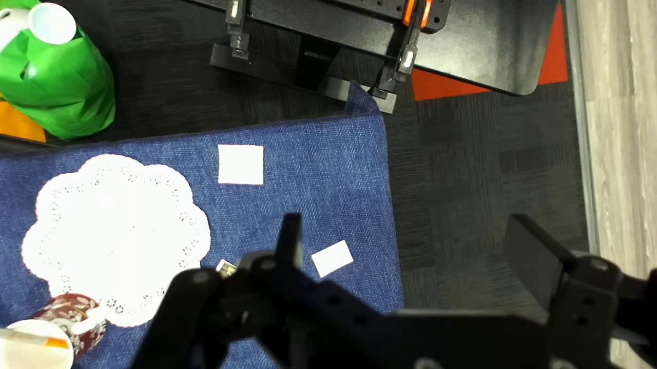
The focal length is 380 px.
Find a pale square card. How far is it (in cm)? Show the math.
Location: (240, 165)
Edges: (219, 164), (263, 165)
Apparent size = sqrt((263 - 219)**2 + (165 - 164)**2) = 44 px
Real size ~ 6.5 cm
Distance from the camera = focal length * real size / apparent size = 380 * 6.5 / 44 = 56.1 cm
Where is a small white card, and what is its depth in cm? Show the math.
Location: (332, 258)
Edges: (315, 267), (349, 250)
Apparent size = sqrt((349 - 315)**2 + (267 - 250)**2) = 38 px
Real size ~ 5.8 cm
Distance from the camera = focal length * real size / apparent size = 380 * 5.8 / 38 = 58.0 cm
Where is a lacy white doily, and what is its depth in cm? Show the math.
Location: (115, 240)
Edges: (89, 296), (149, 165)
Apparent size = sqrt((149 - 89)**2 + (296 - 165)**2) = 144 px
Real size ~ 20.7 cm
Distance from the camera = focal length * real size / apparent size = 380 * 20.7 / 144 = 54.6 cm
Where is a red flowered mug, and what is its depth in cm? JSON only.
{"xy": [61, 318], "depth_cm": 47.8}
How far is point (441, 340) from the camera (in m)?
0.085
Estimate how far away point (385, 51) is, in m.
0.595
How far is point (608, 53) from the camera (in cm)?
138.4
